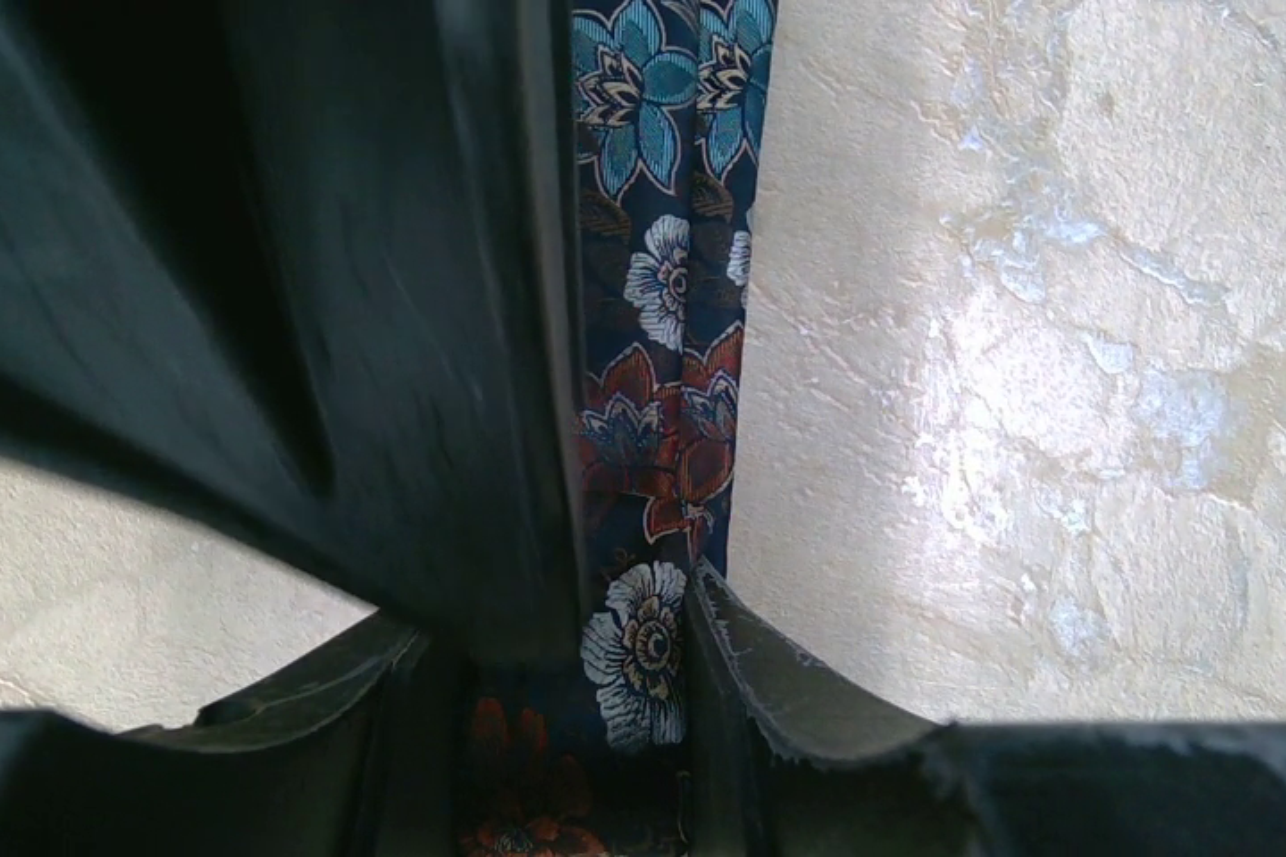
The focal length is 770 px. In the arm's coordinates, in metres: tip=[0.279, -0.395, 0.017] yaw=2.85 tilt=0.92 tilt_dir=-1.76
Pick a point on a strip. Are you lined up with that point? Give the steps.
Strip: pixel (667, 268)
Going straight down, the gripper lands at: (591, 554)
Offset right in the image ~ 0.017 m
Offset up in the image ~ 0.055 m
Image right, in the arm's axes = (cos(yaw), sin(yaw)) = (cos(2.85), sin(2.85)) = (-0.958, 0.287)
Image up, in the arm's axes = (-sin(yaw), cos(yaw)) = (-0.287, -0.958)
Move = offset right * image right + offset up * image up = 0.017 * (-0.958, 0.287) + 0.055 * (-0.287, -0.958) = (-0.032, -0.048) m
New position = tip + move = (0.279, -0.395) + (-0.032, -0.048) = (0.247, -0.443) m
Length of the move = sqrt((-0.032)**2 + (-0.048)**2) = 0.058 m
Lined up (within 0.02 m)? 0.058 >= 0.02, so no
